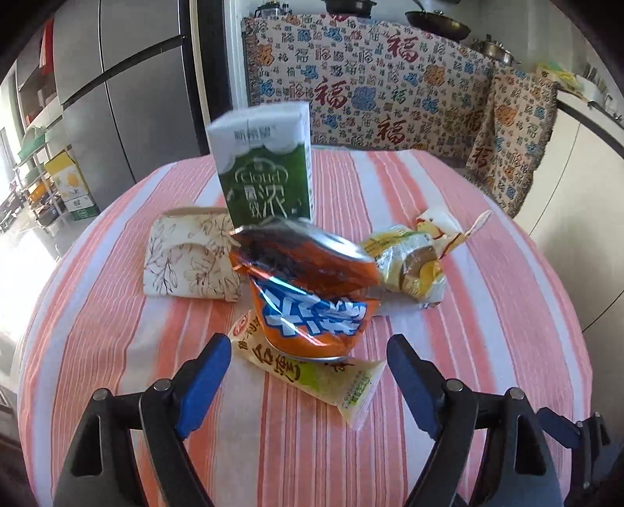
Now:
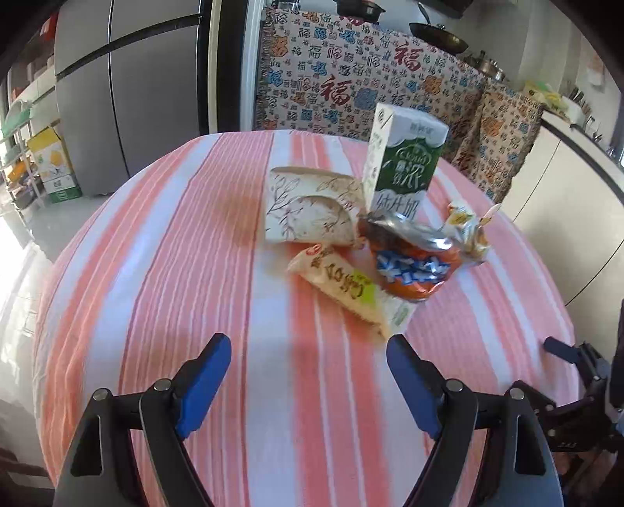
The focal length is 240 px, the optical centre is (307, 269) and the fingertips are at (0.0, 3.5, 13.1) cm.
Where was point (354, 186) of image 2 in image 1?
[229, 225]
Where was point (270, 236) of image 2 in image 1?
[146, 291]
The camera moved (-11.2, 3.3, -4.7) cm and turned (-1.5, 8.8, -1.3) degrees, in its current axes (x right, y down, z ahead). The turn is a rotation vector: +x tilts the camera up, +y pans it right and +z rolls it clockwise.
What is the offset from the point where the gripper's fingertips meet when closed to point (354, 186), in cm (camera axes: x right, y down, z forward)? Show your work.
In image 1: (229, 225)
Lens distortion: small
Corrected for the turn = (229, 225) rotated by (1.5, -8.8, 1.3) degrees = (186, 213)
Parallax in x = 186 - 354 = -168 px
Pixels from centre = 186 - 307 = -121 px
Depth = (focal length · move right - pixels from centre · move ahead) / parallax = (240 · (-11.2) - (-121) · (-4.7)) / (-168) = (-2688 - 568.7) / (-168) = -3256.7 / (-168) = 19.4 cm
Right of the camera ≈ 4.0 cm
Down from the camera ≈ -7.1 cm
From the fingertips = (right, down, depth) - fingertips = (4.0, -7.1, 19.4) - (0.0, 3.5, 13.1) = (4.0, -10.6, 6.3) cm
Between the fingers? no
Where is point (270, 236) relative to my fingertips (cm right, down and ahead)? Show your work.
In image 1: (146, 291)
Lens distortion: too large to triangulate
Depth by eye ≈ 17.7 cm
Right of the camera = (x - centre x) · depth / focal length = (270 - 307) · 17.7 / 240 = -2.7 cm
Down from the camera = (y - centre y) · depth / focal length = (236 - 269) · 17.7 / 240 = -2.4 cm
From the fingertips = (right, down, depth) - fingertips = (-2.7, -2.4, 17.7) - (0.0, 3.5, 13.1) = (-2.7, -5.9, 4.6) cm
Between the fingers? no
